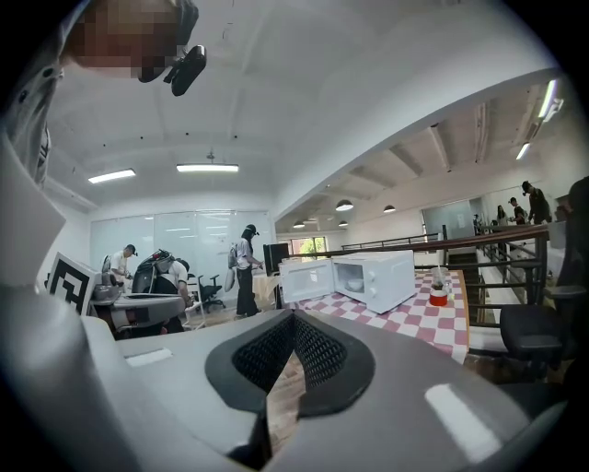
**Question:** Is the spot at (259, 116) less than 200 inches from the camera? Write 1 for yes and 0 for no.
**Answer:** 1

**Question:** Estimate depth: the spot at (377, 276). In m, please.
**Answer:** 0.529 meters or so.

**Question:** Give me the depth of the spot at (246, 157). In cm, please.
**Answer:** Around 315.7 centimeters.

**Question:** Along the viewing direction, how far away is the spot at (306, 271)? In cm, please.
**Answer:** Roughly 88.8 centimeters.

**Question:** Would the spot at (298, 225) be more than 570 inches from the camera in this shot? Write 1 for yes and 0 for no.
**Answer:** 0

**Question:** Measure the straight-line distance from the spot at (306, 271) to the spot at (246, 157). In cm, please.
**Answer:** I get 347.6 centimeters.

